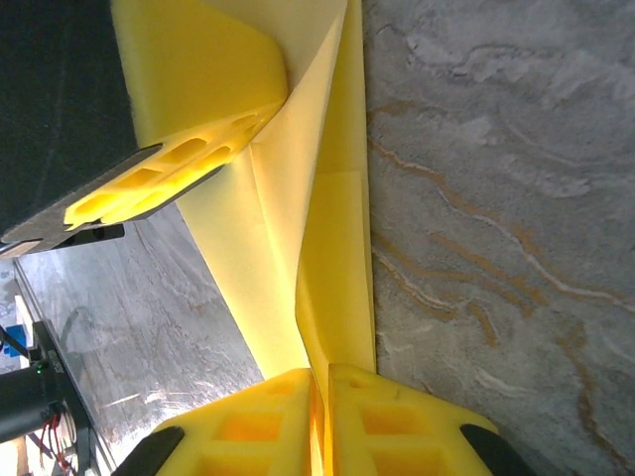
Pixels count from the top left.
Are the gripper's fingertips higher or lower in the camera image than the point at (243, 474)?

higher

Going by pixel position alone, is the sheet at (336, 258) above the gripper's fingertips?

yes

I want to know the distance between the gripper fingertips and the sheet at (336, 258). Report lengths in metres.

0.031

